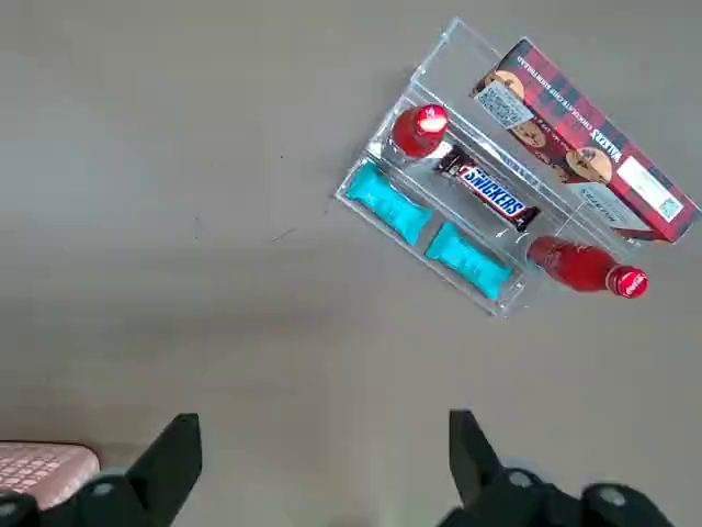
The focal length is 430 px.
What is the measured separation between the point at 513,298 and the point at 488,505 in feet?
1.963

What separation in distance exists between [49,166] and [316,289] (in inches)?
16.91

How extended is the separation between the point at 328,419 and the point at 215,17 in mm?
622

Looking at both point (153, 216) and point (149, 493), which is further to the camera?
point (153, 216)

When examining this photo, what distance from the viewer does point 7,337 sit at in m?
0.660

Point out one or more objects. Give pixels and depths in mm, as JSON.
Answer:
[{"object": "red biscuit box", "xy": [586, 138], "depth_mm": 384}]

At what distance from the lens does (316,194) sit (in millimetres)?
625

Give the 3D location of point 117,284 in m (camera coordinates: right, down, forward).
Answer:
(-0.359, 0.030, 0.647)

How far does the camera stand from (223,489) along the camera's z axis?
0.708 m

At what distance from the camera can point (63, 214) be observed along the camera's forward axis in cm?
62.8

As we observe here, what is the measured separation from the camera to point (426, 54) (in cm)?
59.1

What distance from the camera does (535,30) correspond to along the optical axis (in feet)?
1.927

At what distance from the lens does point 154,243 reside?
2.088 feet

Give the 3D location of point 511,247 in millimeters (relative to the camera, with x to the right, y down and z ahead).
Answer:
(227, -25, 605)

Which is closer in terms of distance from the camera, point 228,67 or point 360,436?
point 228,67

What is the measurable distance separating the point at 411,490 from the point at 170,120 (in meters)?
0.696

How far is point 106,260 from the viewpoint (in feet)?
2.101
